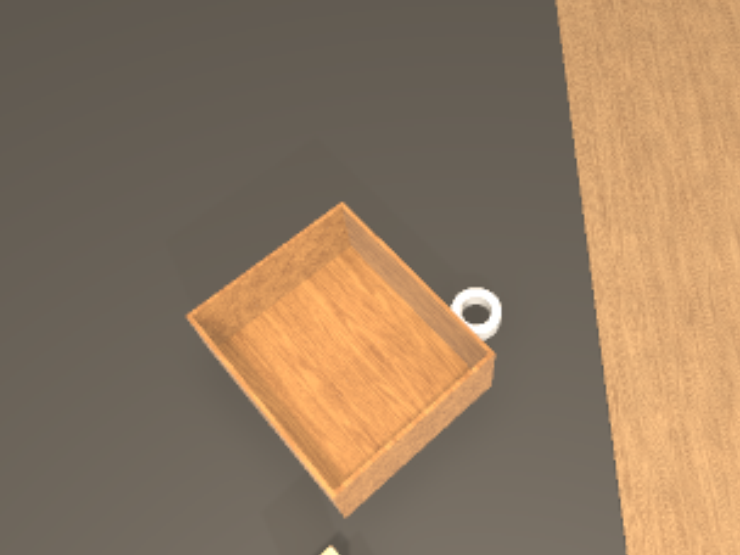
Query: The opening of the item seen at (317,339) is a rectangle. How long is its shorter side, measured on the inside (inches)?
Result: 6.9 in
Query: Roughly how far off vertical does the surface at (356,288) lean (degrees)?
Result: 90°
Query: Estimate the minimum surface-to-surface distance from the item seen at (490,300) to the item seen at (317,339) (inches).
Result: 0.5 in
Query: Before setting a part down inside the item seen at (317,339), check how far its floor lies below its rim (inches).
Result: 3.2 in
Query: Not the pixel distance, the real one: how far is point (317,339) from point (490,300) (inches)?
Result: 7.1 in
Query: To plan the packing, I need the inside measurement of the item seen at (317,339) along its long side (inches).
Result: 8.3 in
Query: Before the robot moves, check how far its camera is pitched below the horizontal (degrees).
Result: 62°
